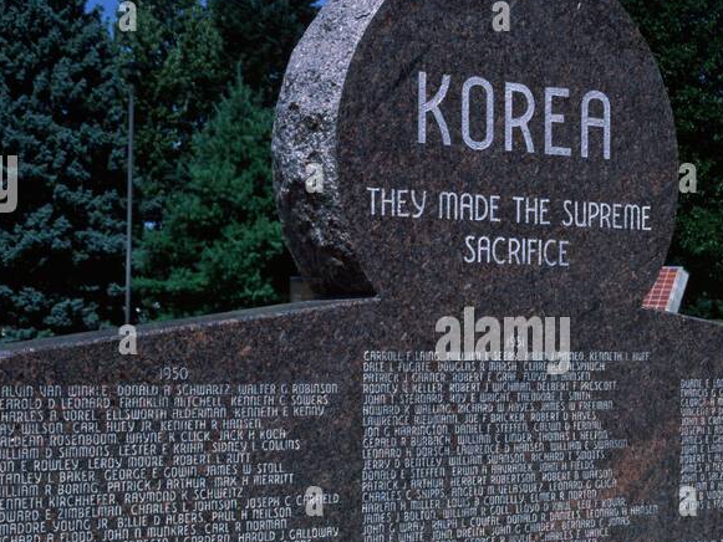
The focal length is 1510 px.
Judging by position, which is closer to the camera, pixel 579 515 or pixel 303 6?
pixel 579 515

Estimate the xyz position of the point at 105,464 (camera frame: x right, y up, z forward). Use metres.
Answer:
(-0.79, -0.60, 4.74)

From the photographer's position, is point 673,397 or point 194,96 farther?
point 194,96

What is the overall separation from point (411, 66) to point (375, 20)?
0.75 ft

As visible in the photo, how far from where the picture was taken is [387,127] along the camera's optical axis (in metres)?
5.52

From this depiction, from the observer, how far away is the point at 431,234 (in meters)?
5.60

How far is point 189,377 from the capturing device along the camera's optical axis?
194 inches

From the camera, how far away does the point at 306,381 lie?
5.16 metres

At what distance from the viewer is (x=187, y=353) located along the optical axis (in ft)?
16.2

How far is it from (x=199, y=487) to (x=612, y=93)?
248 cm

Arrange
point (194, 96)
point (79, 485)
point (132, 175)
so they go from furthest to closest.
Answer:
point (194, 96) → point (132, 175) → point (79, 485)

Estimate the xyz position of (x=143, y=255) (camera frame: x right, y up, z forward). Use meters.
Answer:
(-6.26, 0.42, 44.50)

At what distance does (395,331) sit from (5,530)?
1.57m

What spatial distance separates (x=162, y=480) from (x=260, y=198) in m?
40.6

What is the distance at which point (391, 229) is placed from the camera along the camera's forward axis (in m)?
5.50

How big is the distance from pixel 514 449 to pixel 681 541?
0.90 m

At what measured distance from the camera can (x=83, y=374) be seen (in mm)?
4722

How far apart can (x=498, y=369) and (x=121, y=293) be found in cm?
3941

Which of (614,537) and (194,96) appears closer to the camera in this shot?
(614,537)

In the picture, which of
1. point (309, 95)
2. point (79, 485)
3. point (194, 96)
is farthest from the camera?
point (194, 96)

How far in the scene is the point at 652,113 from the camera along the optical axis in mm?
6313

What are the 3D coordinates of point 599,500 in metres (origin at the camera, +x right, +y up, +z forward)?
(0.93, -0.89, 5.79)

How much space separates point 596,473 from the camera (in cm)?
580
